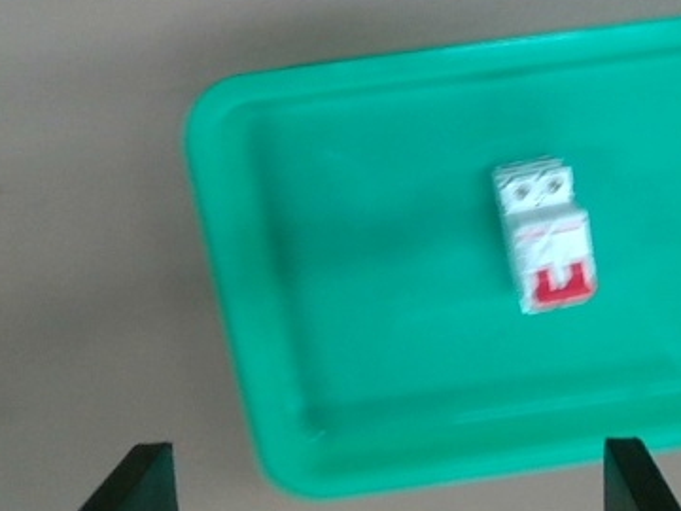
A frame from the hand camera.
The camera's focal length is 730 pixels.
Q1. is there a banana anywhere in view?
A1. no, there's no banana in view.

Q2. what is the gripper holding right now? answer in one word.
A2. nothing

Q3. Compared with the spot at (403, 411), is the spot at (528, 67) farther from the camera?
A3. no

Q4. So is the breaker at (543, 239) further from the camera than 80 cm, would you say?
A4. no

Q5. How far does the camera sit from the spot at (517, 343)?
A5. approx. 45.2 cm

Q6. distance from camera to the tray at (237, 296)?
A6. approx. 42.4 cm

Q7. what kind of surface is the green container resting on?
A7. it's resting on a plain grayish-beige surface.

